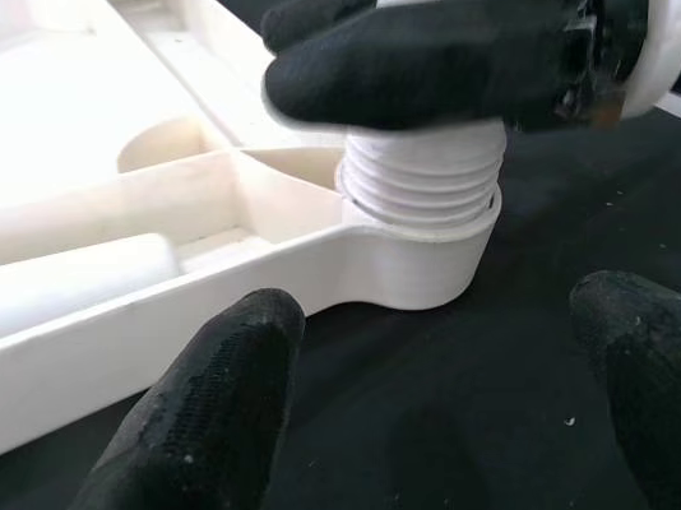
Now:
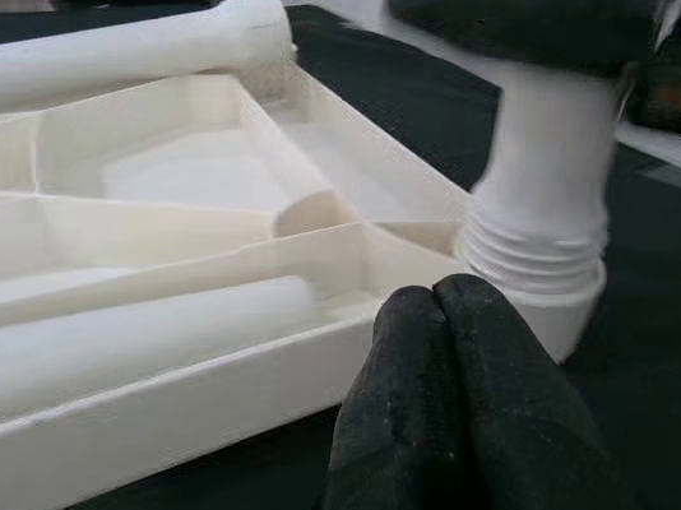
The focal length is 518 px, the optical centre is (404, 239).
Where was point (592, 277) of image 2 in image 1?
[487, 205]
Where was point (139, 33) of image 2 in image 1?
out of view
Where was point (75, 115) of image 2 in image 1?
out of view
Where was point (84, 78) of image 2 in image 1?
out of view
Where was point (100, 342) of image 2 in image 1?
out of view
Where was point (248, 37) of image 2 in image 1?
out of view
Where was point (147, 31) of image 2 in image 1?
out of view
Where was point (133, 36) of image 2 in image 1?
out of view
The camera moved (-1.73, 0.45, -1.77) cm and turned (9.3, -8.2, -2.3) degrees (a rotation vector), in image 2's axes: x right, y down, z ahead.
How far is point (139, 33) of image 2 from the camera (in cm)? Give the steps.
In image 1: out of view, so can't triangulate
Depth by eye ≈ 34.6 cm
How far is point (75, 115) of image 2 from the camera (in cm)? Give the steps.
In image 1: out of view, so can't triangulate
Depth by eye ≈ 30.4 cm
